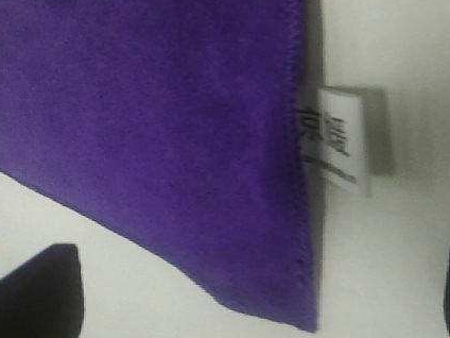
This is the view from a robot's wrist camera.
> Say the depth of the tag seen at (340, 139). Give it in metres. Just the number.
0.115
> how far left-right is the tag seen at (340, 139) relative to the hand
Give it in metres. Just the number. Use signs: + is right.
+0.016
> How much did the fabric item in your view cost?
I can't tell what it cost just from looking at it.
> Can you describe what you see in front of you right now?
A purple cloth with stitched edges lies on a pale, plain surface, with one of its corners pointing toward the bottom of the view. A small white label with dark printed characters sticks out from its right edge. Dark shapes, probably parts of my gripper, show at the lower left and the right edge of the view.
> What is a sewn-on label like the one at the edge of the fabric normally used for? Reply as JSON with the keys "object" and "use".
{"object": "sewn-on label", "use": "showing the brand or product information"}
